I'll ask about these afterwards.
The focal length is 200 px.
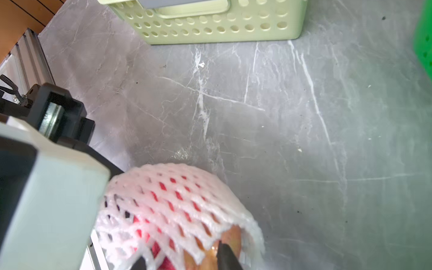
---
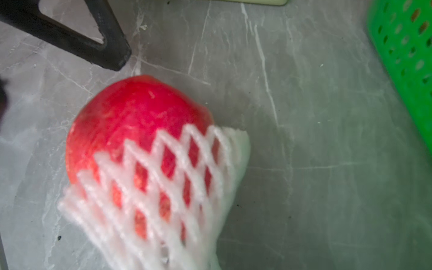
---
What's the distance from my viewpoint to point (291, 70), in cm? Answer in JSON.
{"estimate_cm": 15.8}
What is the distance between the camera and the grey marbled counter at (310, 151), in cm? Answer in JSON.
{"estimate_cm": 14.0}
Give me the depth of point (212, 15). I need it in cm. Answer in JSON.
{"estimate_cm": 18.2}
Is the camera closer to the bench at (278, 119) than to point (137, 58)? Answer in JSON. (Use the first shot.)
{"estimate": true}
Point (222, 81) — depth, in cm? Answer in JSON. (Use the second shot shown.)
{"estimate_cm": 16.1}
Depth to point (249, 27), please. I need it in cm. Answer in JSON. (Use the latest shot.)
{"estimate_cm": 17.4}
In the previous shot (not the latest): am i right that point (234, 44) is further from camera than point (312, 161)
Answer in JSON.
{"estimate": true}
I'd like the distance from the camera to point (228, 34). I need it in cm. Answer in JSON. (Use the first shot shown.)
{"estimate_cm": 22.2}
